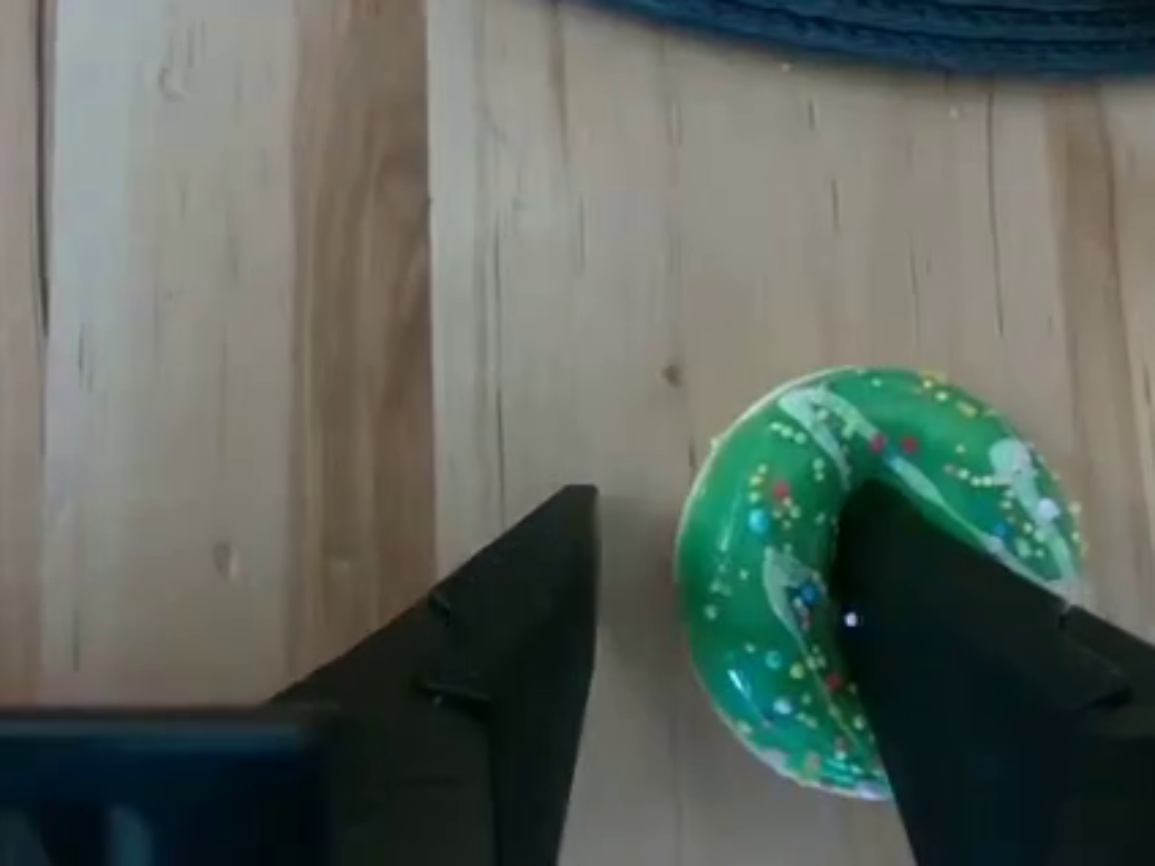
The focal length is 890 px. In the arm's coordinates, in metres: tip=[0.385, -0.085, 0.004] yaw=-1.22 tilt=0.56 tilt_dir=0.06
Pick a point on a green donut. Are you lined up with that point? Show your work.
Green donut: at (848, 428)
Where the gripper would land: (733, 538)
Offset right in the picture ≈ 0.011 m
Offset up in the picture ≈ 0.012 m
Picture right, in the arm's axes = (cos(yaw), sin(yaw)) = (cos(-1.22), sin(-1.22)) = (0.344, -0.939)
Picture up, in the arm's axes = (-sin(yaw), cos(yaw)) = (0.939, 0.344)
Move = offset right × picture right + offset up × picture up = 0.011 × (0.344, -0.939) + 0.012 × (0.939, 0.344) = (0.015, -0.006) m
Goal = tip + move = (0.385, -0.085) + (0.015, -0.006) = (0.400, -0.091) m
Distance to move = √(0.015² + (-0.006)²) = 0.016 m
Lined up (within 0.02 m)? 0.016 < 0.02, so yes
